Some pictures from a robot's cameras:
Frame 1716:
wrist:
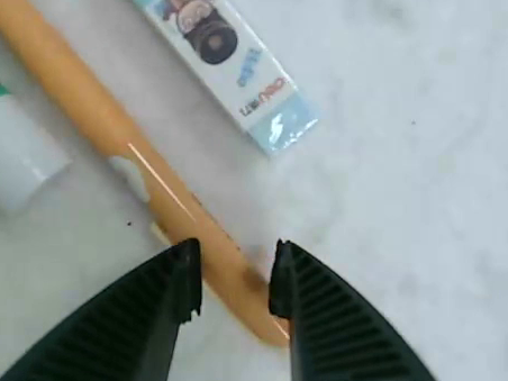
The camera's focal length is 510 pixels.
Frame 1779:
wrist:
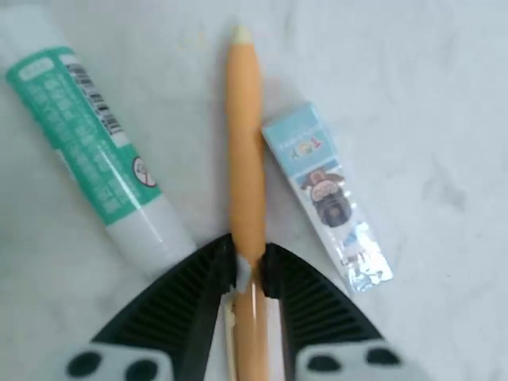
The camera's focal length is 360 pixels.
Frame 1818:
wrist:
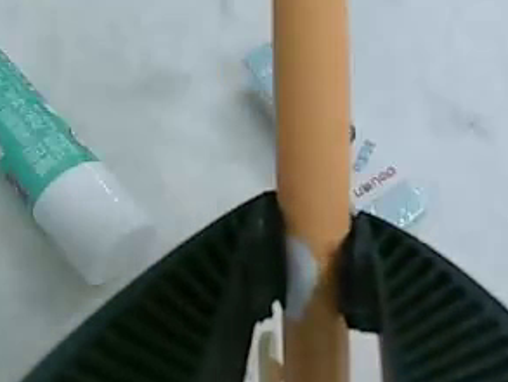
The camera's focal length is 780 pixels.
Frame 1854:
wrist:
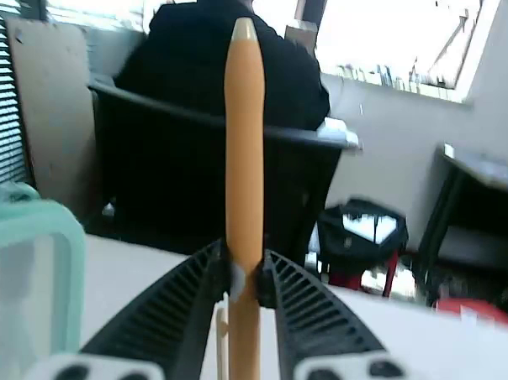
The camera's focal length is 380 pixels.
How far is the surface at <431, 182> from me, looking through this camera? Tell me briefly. Looks like 2.171 m.
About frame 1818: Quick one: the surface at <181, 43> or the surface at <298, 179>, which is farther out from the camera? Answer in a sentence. I think the surface at <181, 43>.
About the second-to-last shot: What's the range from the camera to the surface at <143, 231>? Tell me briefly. Around 0.184 m.
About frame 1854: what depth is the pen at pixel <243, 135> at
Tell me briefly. Roughly 0.122 m from the viewpoint.
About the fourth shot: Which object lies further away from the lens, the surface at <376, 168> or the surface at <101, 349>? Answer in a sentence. The surface at <376, 168> lies farther out.
